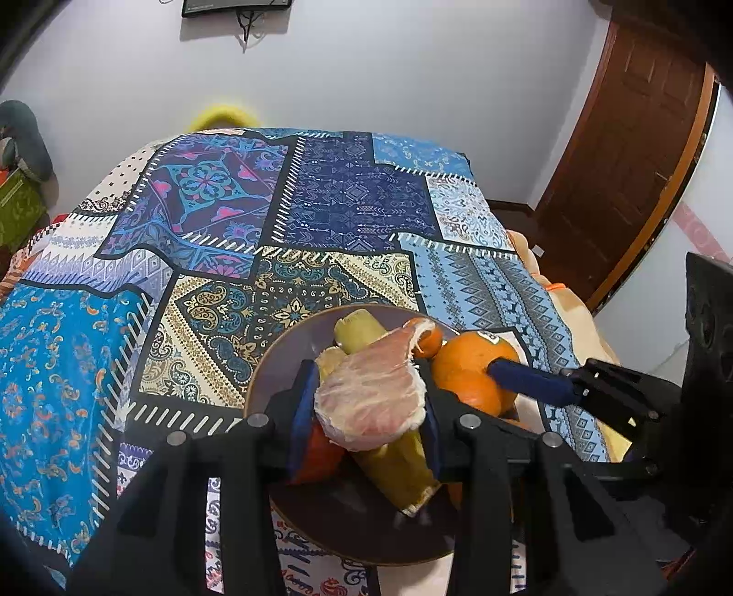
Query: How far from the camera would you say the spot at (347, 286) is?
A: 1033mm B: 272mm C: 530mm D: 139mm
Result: B: 272mm
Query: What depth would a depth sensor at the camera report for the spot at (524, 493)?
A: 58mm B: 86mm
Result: A: 58mm
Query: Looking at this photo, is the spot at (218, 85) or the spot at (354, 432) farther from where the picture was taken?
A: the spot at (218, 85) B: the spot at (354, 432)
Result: A: the spot at (218, 85)
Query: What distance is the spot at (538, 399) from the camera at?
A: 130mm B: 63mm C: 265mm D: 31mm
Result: A: 130mm
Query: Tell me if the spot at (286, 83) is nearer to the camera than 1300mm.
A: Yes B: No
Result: A: Yes
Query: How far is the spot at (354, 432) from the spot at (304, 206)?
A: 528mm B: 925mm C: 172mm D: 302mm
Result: D: 302mm
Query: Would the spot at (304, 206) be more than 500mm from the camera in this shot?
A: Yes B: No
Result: B: No
